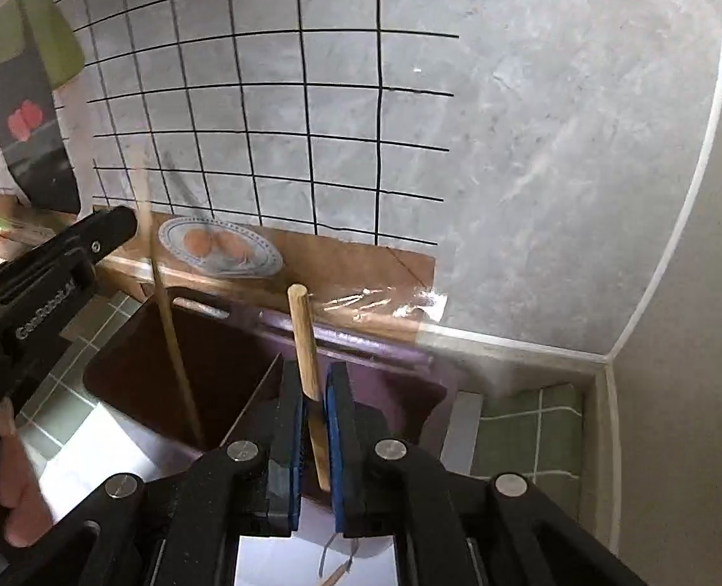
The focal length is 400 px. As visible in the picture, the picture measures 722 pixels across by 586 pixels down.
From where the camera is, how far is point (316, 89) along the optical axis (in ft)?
0.61

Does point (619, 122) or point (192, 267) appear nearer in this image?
point (619, 122)

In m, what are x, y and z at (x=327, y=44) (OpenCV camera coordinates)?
(-0.014, -0.124, 0.168)

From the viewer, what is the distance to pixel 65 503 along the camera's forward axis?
0.657 ft

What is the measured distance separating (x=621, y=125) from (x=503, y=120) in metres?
0.06

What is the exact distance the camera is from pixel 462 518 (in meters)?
0.07

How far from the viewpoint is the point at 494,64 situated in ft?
0.51

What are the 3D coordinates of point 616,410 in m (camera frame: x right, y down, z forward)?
(0.175, 0.081, 0.218)

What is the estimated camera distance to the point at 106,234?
158mm

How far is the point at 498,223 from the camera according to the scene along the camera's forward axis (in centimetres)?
21.2

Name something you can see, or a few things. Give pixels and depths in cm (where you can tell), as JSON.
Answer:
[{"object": "shiny cartoon kitchen sticker", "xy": [20, 48], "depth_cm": 19.2}, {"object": "thin wooden chopstick", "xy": [174, 341], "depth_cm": 22.1}, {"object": "round wooden stick handle", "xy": [304, 348]}, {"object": "smooth grey marble wall", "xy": [539, 91], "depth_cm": 15.8}, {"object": "dark purple plastic box", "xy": [379, 348], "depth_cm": 20.3}]

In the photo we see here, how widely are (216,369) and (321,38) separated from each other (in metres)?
0.20

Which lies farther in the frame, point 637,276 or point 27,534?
point 637,276

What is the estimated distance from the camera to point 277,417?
0.299ft

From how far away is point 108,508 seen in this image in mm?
53

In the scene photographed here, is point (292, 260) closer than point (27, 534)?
No

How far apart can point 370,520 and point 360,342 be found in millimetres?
136

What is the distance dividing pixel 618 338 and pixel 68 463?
421 mm
